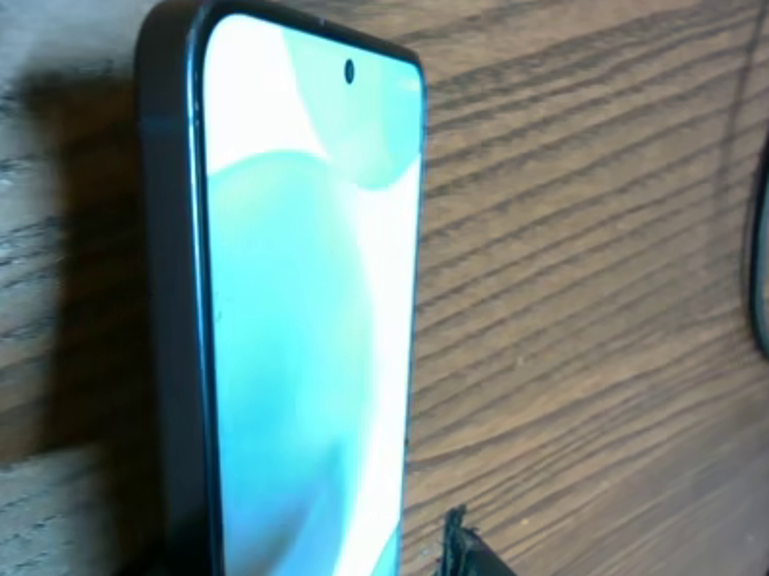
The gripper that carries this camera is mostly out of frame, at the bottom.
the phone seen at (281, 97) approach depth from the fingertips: 12 millimetres
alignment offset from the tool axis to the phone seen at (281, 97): left by 1 millimetre, up by 66 millimetres
